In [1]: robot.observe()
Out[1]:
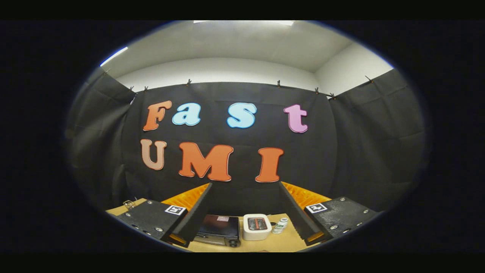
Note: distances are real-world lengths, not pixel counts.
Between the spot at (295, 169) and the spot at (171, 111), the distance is 1063 mm.
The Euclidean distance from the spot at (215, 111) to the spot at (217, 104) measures 66 mm.
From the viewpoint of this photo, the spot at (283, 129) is 851 mm away.
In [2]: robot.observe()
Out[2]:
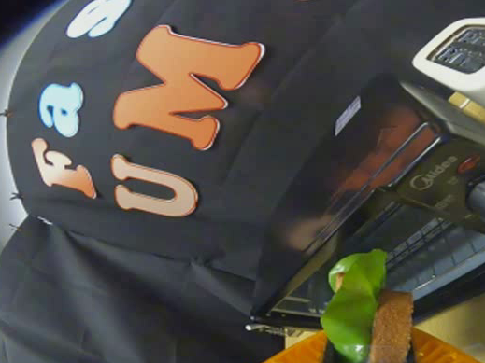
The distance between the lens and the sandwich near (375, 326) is 99 mm.
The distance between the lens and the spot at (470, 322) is 197 mm.
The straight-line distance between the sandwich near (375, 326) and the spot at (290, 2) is 644 mm.
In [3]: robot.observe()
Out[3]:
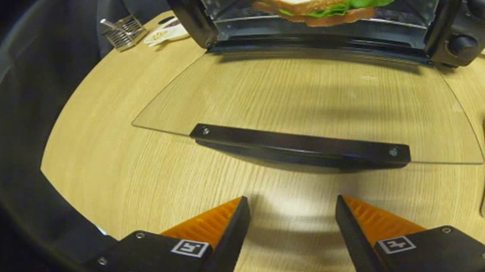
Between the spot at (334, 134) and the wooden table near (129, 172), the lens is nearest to the spot at (334, 134).
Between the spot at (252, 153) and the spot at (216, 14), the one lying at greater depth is the spot at (216, 14).
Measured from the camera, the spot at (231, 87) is 247 mm away.
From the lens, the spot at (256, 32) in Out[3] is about 242 mm away.
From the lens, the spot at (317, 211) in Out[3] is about 152 mm away.
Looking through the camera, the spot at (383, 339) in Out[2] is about 92 mm away.
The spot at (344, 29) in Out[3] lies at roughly 197 mm from the camera.
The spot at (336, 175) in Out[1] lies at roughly 831 mm from the camera.
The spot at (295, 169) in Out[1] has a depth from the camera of 812 mm.
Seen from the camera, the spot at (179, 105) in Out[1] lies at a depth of 834 mm.
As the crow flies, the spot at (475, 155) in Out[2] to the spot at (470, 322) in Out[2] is 218 mm.
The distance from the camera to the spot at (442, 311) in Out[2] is 238 mm.
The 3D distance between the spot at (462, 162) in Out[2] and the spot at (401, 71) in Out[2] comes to 545 mm.
